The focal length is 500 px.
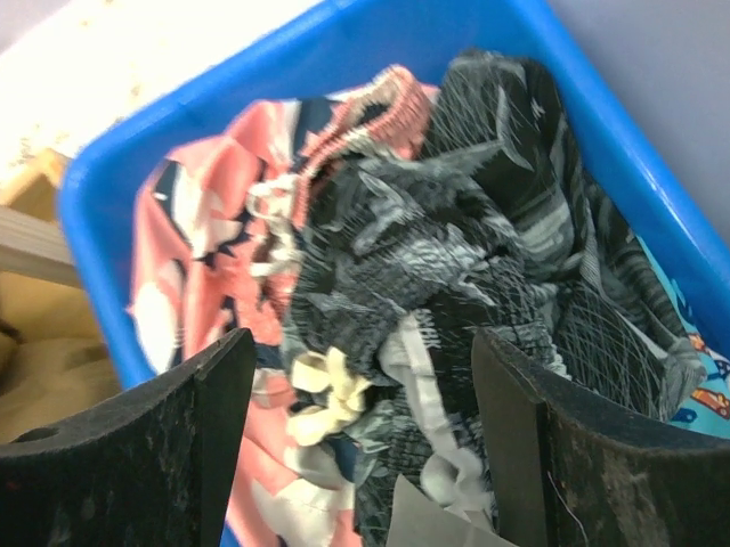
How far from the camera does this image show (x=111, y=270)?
0.294m

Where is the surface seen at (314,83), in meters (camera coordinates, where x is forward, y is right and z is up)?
(0.318, -0.032, 0.121)

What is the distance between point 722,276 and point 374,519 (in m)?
0.209

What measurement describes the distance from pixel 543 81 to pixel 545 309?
12.5 cm

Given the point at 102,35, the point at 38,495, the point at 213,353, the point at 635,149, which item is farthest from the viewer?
the point at 102,35

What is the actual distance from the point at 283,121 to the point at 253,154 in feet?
0.097

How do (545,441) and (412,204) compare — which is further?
(412,204)

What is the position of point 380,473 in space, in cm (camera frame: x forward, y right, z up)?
(26.0, 0.8, -10.6)

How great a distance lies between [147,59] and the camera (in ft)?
1.559

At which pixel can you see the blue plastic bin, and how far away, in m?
(638, 171), 0.245 m

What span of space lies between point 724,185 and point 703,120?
0.119 feet

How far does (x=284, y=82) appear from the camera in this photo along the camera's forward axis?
312mm

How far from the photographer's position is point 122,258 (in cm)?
30.3

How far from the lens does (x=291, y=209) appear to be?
0.264 meters

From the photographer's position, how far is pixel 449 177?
0.260 m

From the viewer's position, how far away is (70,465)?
6.1 centimetres

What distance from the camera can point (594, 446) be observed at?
0.062 m

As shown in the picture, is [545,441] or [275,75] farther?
[275,75]
